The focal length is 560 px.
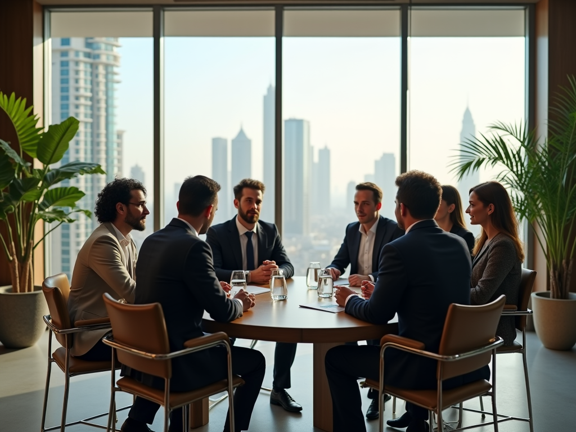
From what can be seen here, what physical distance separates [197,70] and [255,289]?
10.8 ft

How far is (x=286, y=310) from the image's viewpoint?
2906mm

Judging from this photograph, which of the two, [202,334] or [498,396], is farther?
[498,396]

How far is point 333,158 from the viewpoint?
6.03 meters

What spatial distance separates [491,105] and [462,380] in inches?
163

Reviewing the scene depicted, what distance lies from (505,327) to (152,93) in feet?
14.3

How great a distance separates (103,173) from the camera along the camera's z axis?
206 inches

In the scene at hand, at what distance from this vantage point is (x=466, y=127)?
603cm

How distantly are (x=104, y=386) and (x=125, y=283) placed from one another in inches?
57.6

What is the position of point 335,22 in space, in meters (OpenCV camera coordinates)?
(0.51, -2.07, 6.01)

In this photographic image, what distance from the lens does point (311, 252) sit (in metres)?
6.07

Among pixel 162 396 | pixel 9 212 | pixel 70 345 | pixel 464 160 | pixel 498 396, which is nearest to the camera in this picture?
pixel 162 396

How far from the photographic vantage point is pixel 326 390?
3.38 metres

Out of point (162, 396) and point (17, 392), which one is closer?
point (162, 396)

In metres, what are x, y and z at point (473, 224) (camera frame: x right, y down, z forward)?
(1.18, 0.05, 3.56)

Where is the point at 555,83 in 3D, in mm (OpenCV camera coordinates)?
(2712, -1343, 5684)

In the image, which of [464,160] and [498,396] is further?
[464,160]

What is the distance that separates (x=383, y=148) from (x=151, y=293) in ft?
13.0

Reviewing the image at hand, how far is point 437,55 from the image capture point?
599cm

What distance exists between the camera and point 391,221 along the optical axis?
4316 millimetres

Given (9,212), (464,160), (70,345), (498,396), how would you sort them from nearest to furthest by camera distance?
(70,345) → (498,396) → (9,212) → (464,160)

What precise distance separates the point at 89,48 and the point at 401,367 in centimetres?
511

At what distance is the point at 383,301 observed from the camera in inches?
100
